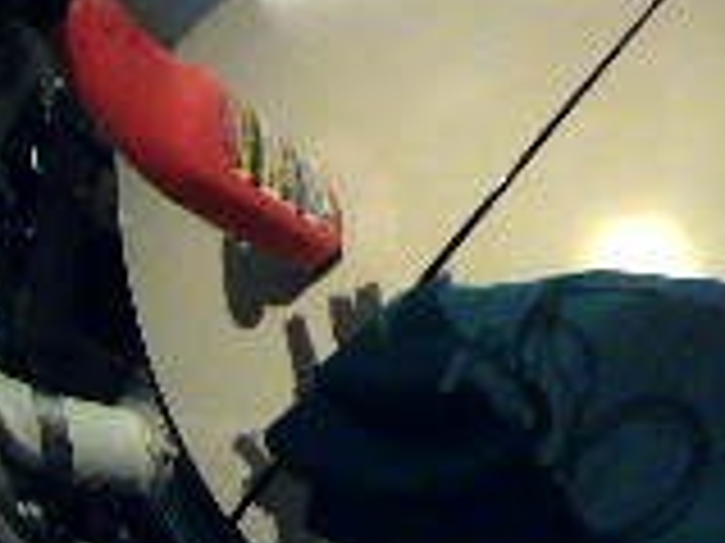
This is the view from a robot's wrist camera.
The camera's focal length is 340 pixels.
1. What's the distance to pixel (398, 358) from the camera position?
I'd say 16.7 cm.
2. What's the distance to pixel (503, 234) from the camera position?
I'd say 21.3 cm.
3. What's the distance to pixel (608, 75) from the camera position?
I'd say 19.8 cm.
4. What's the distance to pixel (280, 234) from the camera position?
I'd say 22.0 cm.
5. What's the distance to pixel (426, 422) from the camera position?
I'd say 15.1 cm.
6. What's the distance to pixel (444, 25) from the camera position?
I'd say 30.0 cm.
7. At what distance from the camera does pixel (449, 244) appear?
Pixel (449, 244) sits about 23.1 cm away.
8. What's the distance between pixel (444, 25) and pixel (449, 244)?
It's about 25.1 cm.
